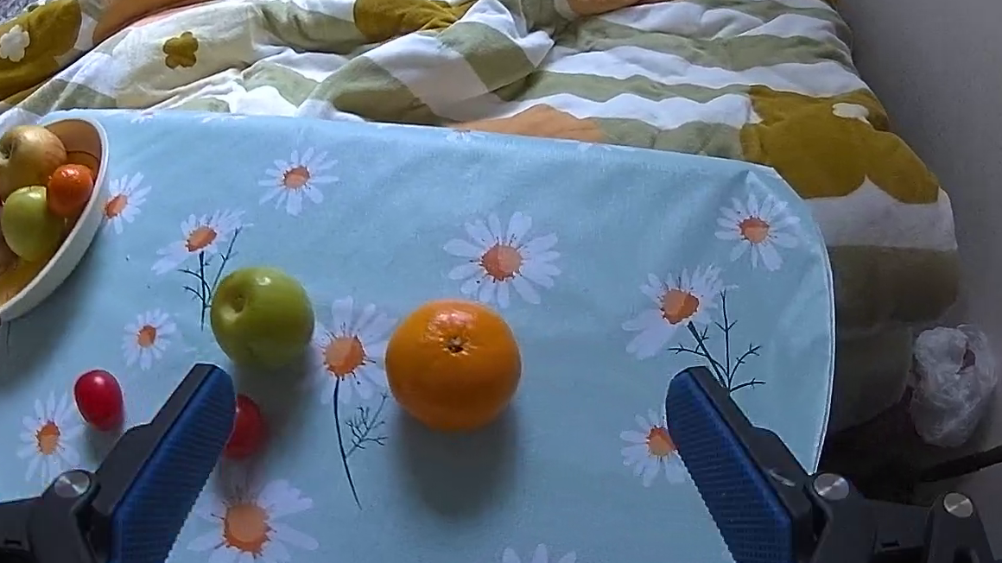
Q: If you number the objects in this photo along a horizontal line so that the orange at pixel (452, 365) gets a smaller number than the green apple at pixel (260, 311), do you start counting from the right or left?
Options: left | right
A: right
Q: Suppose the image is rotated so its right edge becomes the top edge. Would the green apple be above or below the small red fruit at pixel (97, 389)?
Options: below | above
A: above
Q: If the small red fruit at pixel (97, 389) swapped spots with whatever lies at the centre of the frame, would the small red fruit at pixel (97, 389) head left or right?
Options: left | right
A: right
